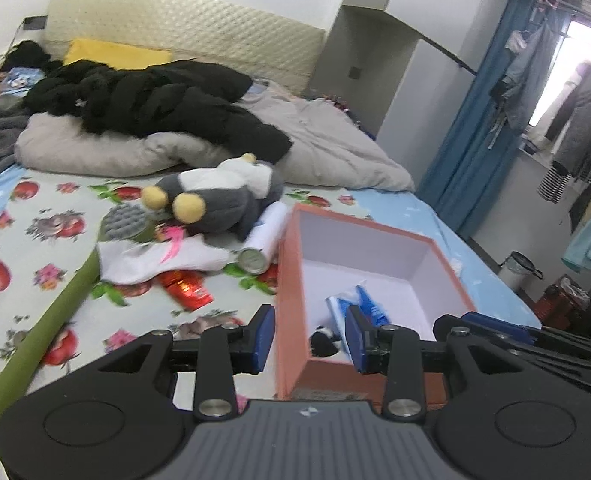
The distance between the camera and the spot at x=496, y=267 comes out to 215.0 cm.
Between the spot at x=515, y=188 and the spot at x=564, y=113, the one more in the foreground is the spot at x=564, y=113.
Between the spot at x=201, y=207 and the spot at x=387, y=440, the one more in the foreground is the spot at x=387, y=440.
